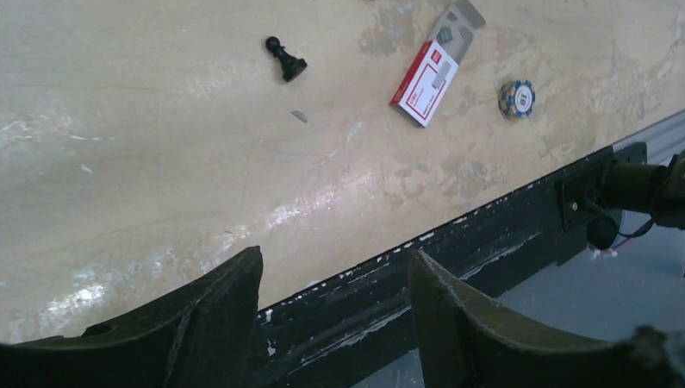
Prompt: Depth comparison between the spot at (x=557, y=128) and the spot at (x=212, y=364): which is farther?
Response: spot at (x=557, y=128)

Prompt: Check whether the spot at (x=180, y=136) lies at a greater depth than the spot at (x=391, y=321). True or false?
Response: False.

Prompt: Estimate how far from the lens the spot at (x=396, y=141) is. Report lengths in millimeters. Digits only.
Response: 337

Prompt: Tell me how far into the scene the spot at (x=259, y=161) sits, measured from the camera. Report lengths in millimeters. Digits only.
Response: 284

